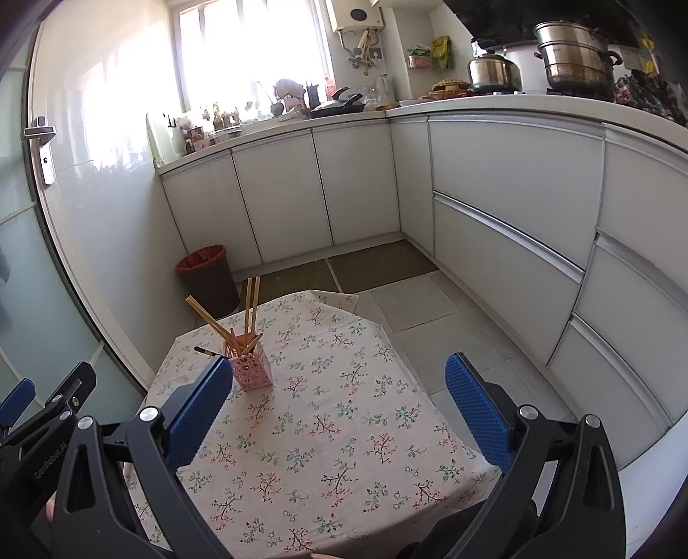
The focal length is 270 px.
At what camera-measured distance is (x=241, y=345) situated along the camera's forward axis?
52.6 centimetres

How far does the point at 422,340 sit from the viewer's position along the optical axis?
2.959 ft

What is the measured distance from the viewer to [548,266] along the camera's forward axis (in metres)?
0.519

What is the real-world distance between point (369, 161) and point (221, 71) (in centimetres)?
133.3

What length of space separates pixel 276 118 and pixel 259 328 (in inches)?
58.34

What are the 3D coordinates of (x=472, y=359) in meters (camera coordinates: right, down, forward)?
(0.444, 0.251, 0.781)

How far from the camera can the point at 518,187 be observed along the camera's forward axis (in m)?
0.551

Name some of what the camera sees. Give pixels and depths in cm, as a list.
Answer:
- holder [252,369]: 49.3 cm

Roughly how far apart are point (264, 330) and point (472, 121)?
863mm

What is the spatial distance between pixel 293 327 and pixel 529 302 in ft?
2.213

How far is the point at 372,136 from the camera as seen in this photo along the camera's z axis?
1199 millimetres

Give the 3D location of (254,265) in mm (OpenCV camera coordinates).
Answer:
(-477, -104, 1435)

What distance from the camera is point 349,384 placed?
499 millimetres

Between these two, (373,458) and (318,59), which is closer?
(373,458)

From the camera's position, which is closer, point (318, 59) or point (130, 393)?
point (130, 393)

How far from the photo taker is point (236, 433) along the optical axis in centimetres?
42.8

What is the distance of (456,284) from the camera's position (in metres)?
1.136

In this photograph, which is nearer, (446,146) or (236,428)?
(236,428)
